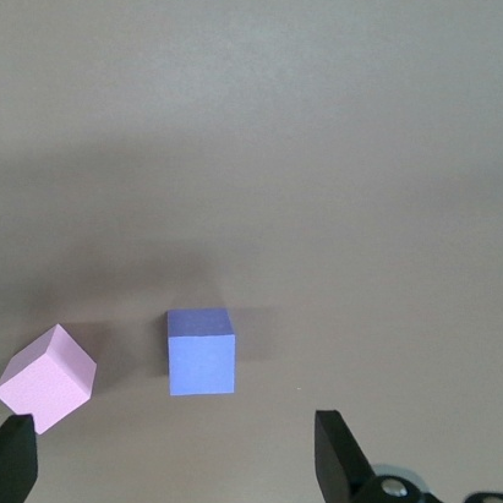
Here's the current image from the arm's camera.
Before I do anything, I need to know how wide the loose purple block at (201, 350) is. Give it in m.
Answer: 0.060 metres
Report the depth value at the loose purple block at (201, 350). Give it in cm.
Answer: 42.5 centimetres
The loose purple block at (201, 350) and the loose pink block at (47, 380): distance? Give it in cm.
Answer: 13.8 centimetres
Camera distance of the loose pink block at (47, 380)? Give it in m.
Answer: 0.414 metres
